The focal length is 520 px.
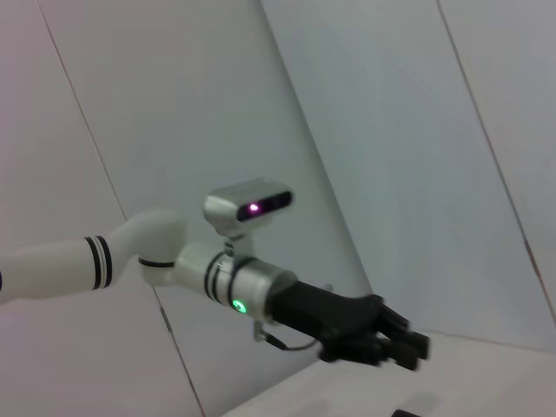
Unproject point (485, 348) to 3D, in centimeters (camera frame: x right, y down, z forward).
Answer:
(29.2, 20.2, 77.1)

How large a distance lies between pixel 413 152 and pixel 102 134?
526 mm

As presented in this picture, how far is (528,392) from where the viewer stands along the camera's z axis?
0.623 m

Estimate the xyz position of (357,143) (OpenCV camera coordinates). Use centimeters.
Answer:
(13.3, -12.0, 95.1)

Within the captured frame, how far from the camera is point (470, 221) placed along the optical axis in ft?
2.581

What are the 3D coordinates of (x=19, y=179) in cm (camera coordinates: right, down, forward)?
(-42.9, -4.9, 86.1)

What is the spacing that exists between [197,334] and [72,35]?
562 mm

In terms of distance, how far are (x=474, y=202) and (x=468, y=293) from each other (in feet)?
0.512

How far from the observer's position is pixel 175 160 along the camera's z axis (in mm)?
955

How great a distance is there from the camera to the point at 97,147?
0.909m

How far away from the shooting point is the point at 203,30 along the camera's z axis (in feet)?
3.245

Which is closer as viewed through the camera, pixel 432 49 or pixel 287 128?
pixel 432 49

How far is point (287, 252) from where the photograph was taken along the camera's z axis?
3.352 feet

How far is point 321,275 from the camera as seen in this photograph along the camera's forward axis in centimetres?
104.3

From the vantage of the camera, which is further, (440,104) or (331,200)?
(331,200)

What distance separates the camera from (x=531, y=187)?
688 millimetres

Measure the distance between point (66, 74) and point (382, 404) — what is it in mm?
726

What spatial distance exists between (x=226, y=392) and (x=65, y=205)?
1.416 feet

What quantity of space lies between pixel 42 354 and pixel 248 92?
582 millimetres

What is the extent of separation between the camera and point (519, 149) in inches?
27.02
